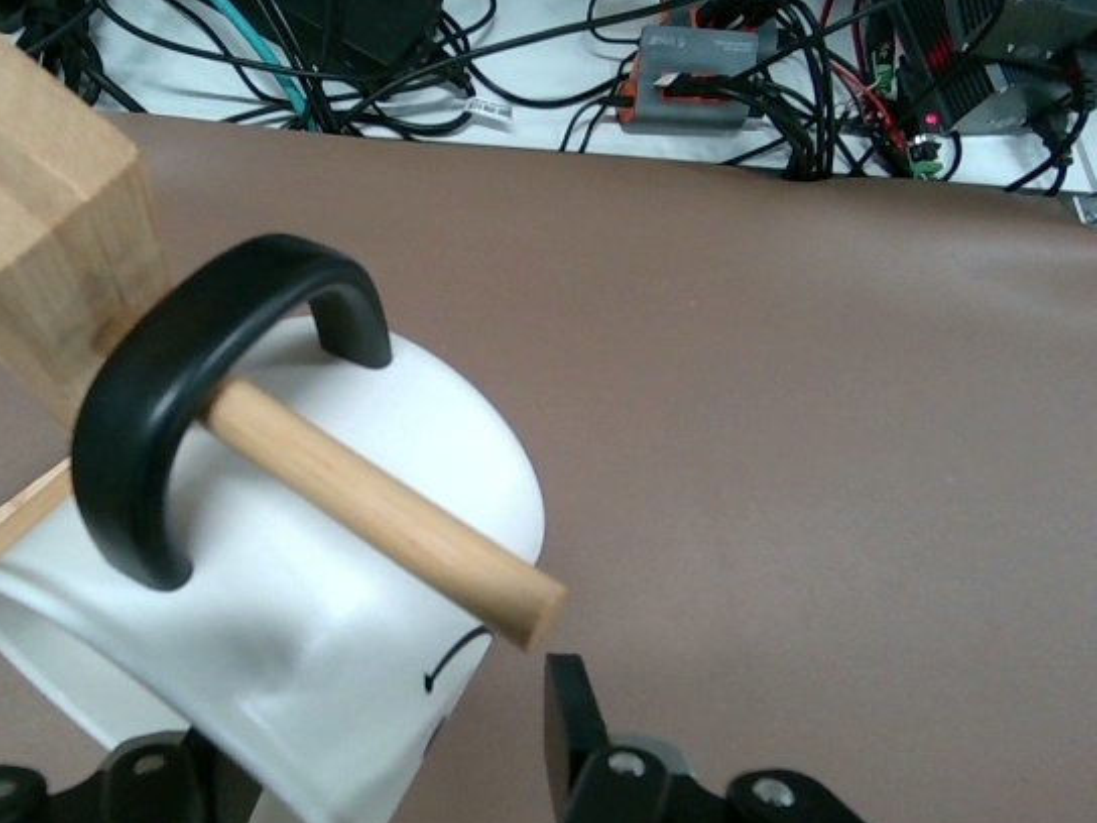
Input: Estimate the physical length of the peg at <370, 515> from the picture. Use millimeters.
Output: I'd guess 57 mm.
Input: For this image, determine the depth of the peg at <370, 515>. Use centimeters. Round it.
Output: Depth: 11 cm.
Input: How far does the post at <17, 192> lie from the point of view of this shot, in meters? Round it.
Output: Estimated at 0.09 m.
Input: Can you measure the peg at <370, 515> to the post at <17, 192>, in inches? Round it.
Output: I'd say 2 in.
